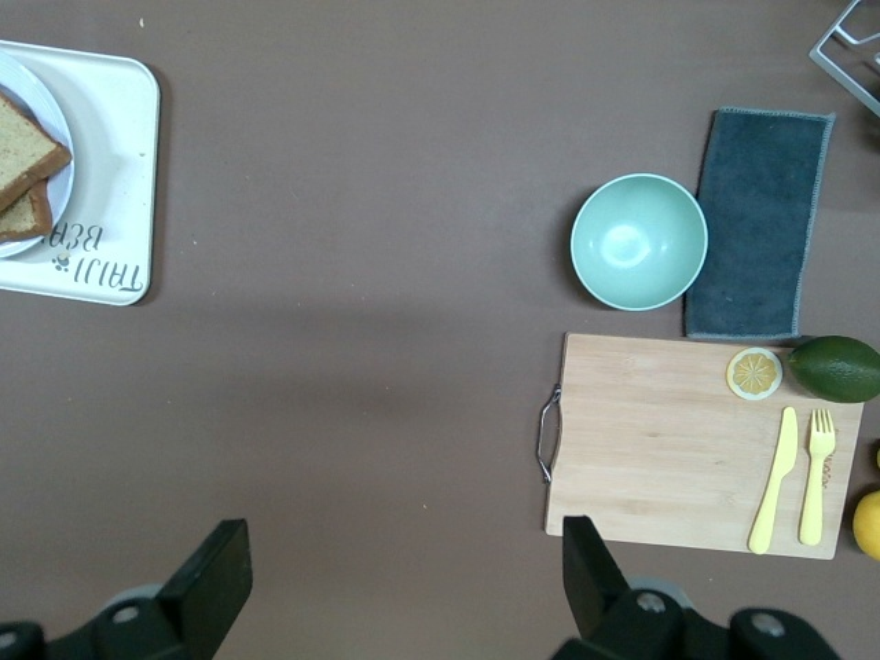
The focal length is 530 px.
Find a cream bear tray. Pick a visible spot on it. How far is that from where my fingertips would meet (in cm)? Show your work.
Where the fingertips would meet: at (408, 525), depth ≈ 16.4 cm
Cream bear tray: at (92, 260), depth ≈ 60.1 cm
Forward = object depth − fingertip depth = 60.1 − 16.4 = 43.7 cm
Right of the fingertips ≈ -38.9 cm
Down from the fingertips ≈ -14.2 cm
Distance = √(forward² + right² + down²) = √(43.7² + (-38.9)² + (-14.2)²) = 60.2 cm
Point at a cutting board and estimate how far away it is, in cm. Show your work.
Location: (664, 457)
Edges: (560, 432), (852, 458)
Apparent size = √((852 − 560)² + (458 − 432)²) = 293 px
Real size ≈ 32.5 cm
Distance = focal length × real size / apparent size = 530 × 32.5 / 293 = 58.8 cm
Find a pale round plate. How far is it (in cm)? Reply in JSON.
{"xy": [37, 99], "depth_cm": 57.8}
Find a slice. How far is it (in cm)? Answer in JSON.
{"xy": [32, 157], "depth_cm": 54.1}
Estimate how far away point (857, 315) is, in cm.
57.2
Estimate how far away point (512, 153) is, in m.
0.565
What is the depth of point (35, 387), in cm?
62.8
